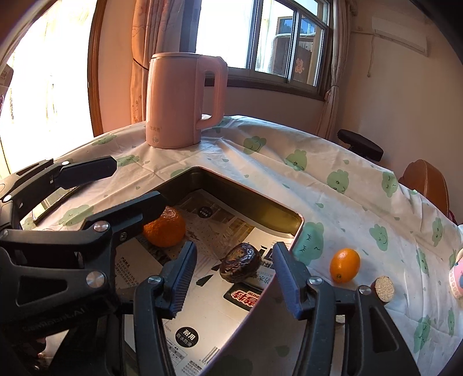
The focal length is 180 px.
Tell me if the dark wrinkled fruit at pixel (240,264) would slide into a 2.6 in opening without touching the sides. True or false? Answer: True
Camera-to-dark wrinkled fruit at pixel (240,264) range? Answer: It's about 5.6 in away.
